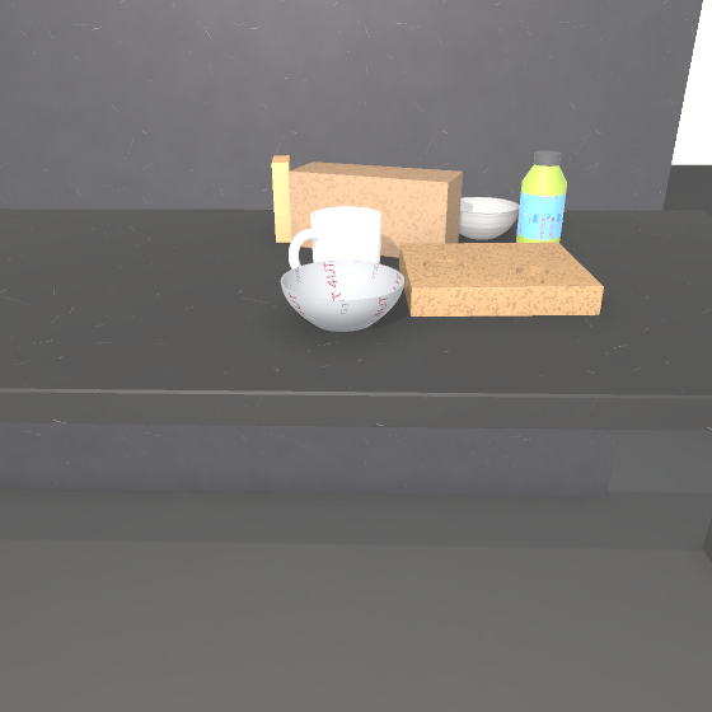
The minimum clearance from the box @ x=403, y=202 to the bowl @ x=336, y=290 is 142 mm.
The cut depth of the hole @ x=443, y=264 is 4 mm.
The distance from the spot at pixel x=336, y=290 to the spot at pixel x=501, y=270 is 164 mm.
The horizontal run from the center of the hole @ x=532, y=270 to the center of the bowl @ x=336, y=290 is 193 mm.
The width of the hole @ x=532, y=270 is 32 mm.
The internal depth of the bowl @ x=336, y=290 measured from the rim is 36 mm.
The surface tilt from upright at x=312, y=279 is 27 degrees.
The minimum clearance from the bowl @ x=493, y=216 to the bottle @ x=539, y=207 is 6 mm.
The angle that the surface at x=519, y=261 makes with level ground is 3 degrees.
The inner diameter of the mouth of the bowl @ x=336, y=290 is 108 mm.
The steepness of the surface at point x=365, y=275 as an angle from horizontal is 65 degrees.
